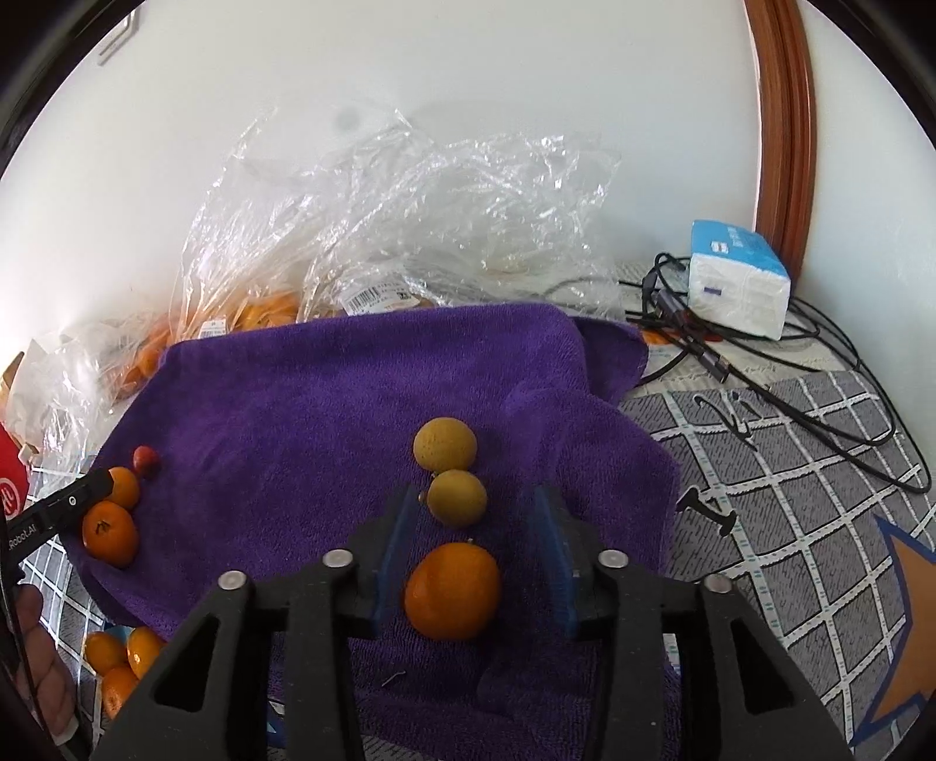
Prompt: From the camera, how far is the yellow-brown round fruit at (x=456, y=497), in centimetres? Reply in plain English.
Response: The z-distance from the camera to the yellow-brown round fruit at (x=456, y=497) is 13.6cm.

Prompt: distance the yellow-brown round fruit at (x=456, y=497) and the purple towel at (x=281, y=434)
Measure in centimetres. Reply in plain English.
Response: Measured point to point, the yellow-brown round fruit at (x=456, y=497) and the purple towel at (x=281, y=434) are 12.8cm apart.

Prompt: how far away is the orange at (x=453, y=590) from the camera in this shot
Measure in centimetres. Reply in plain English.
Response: In camera coordinates, the orange at (x=453, y=590) has a depth of 10.1cm.

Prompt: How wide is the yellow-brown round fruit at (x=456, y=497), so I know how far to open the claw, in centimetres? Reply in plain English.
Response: The estimated width of the yellow-brown round fruit at (x=456, y=497) is 2.4cm.

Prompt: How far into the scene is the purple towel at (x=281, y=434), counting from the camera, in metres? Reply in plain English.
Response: The camera sees the purple towel at (x=281, y=434) at a depth of 0.197m.

